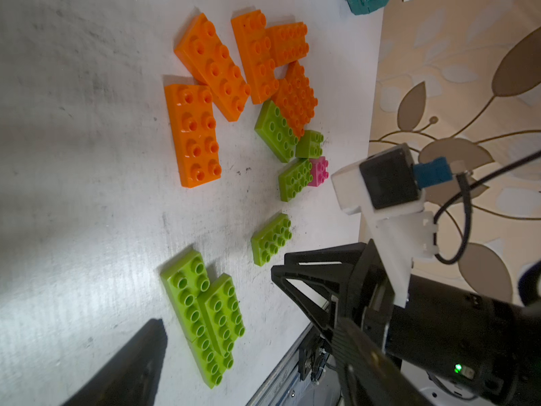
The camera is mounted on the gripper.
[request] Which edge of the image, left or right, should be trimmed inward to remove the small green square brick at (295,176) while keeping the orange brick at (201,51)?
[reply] Right
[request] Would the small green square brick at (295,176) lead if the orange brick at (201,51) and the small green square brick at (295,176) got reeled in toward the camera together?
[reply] No
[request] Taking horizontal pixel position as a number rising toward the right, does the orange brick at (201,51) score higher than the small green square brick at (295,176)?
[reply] No
